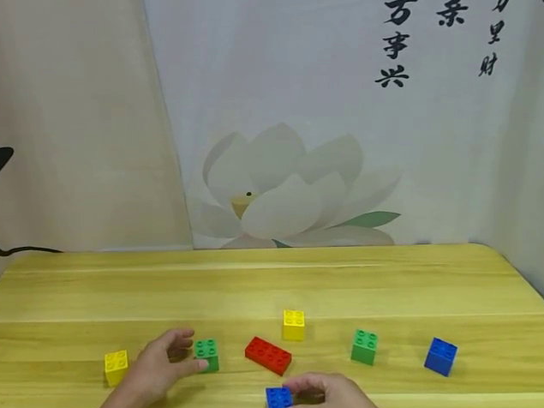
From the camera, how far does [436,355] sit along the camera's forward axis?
2.087 feet

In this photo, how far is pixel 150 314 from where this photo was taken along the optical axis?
700 millimetres

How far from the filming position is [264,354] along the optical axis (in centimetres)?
63.8

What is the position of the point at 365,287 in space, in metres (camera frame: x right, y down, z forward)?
(0.163, 0.163, 0.792)

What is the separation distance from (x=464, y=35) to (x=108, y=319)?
0.75m

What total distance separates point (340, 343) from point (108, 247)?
0.49m

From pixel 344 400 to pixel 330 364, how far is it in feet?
0.45

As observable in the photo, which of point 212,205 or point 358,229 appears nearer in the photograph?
point 212,205

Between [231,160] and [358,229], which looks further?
[358,229]

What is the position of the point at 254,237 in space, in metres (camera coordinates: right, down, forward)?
(-0.039, 0.075, 0.861)

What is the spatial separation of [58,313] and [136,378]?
10.86 inches

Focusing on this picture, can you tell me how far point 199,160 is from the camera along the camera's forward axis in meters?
0.72

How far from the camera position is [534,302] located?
0.79 m

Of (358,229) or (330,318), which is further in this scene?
(358,229)

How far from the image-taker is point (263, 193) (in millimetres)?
792

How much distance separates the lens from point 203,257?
2.740 ft

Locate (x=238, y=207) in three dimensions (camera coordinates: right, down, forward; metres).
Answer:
(-0.068, 0.007, 0.803)

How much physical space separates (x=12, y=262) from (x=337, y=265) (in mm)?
653

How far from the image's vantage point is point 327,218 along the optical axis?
0.85m

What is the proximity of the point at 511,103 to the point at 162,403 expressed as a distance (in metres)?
0.74

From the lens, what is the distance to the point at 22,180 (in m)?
0.70
